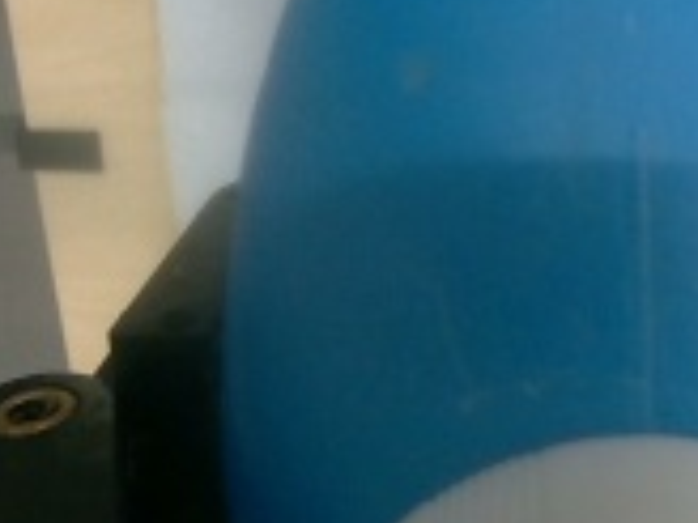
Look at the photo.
Camera-to-surface at [376, 316] range? No need to be exact. Say it as you would aloud. -> sixty-seven millimetres
Is the surface at [338, 291] farther from the camera than the surface at [61, 14], or is it the other way around? -> the surface at [61, 14]
Looking at this photo, is the surface at [363, 316] or the surface at [231, 116] farther from where the picture was taken? -> the surface at [231, 116]
Depth of the surface at [640, 435] from the viewer? No need to be exact. Say it as you would aloud. -> sixty millimetres
distance from camera to the surface at [287, 503]? No need to be exact. Say it as you would aloud. -> seventy millimetres
